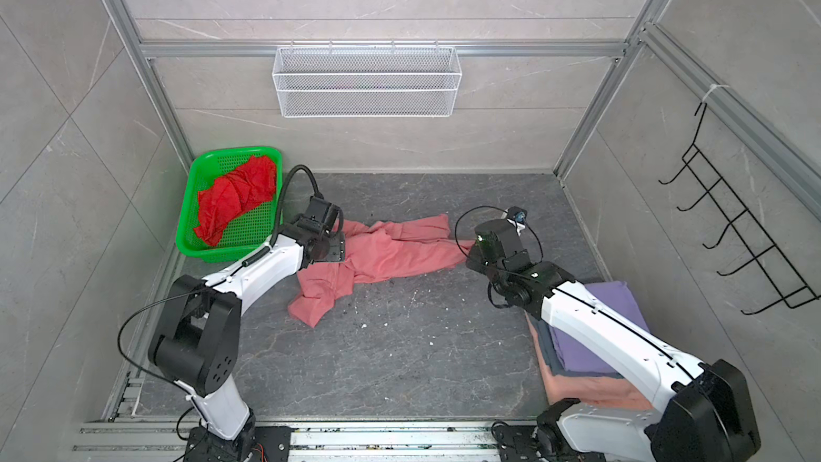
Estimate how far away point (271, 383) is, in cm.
83.3
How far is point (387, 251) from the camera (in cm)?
97.2
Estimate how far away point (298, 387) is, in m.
0.826
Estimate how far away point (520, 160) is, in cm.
123.7
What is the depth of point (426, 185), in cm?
120.5
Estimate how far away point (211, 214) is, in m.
1.034
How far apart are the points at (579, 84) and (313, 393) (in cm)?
101.9
